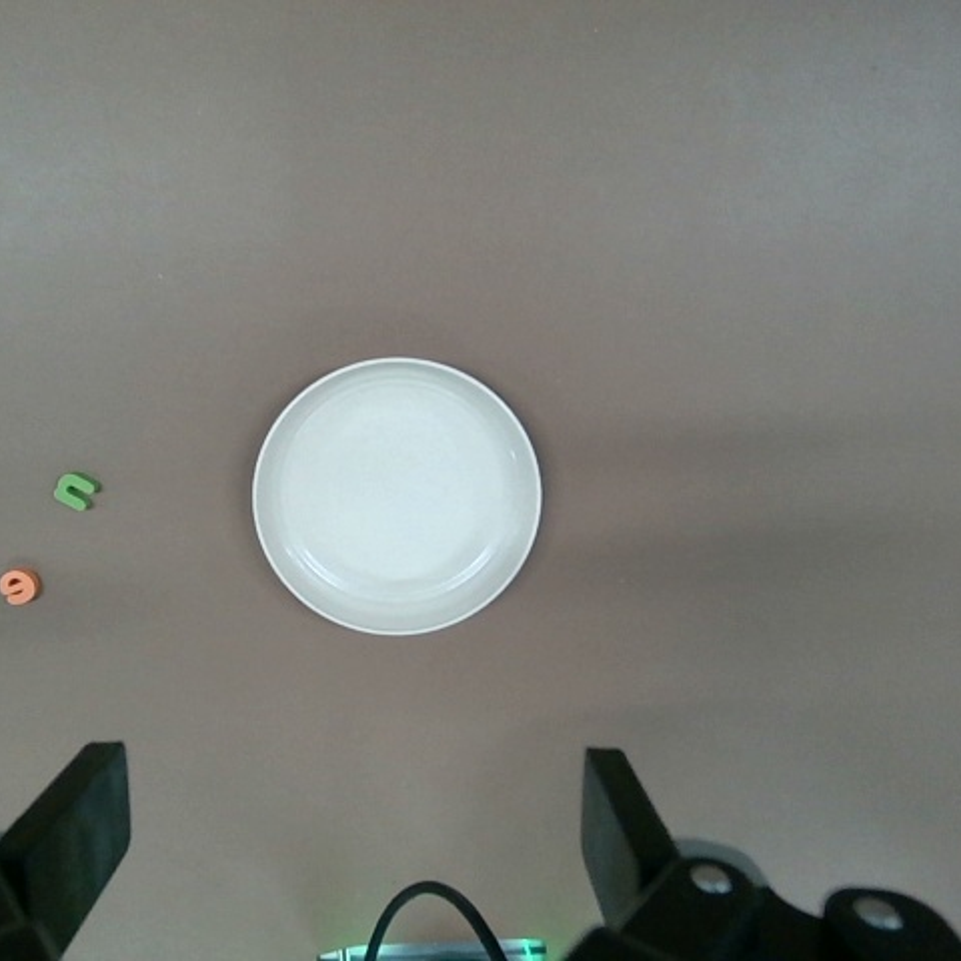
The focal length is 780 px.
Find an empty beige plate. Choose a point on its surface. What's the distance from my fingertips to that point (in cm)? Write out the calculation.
Where the fingertips would meet: at (362, 765), depth ≈ 16.4 cm
Empty beige plate: at (399, 499), depth ≈ 55.3 cm
Forward = object depth − fingertip depth = 55.3 − 16.4 = 38.9 cm
Right of the fingertips ≈ 0.1 cm
Down from the fingertips ≈ -4.8 cm
Total distance = √(forward² + right² + down²) = √(38.9² + 0.1² + (-4.8)²) = 39.2 cm
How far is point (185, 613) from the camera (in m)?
0.578
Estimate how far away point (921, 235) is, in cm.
51.5
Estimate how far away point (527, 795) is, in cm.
62.3
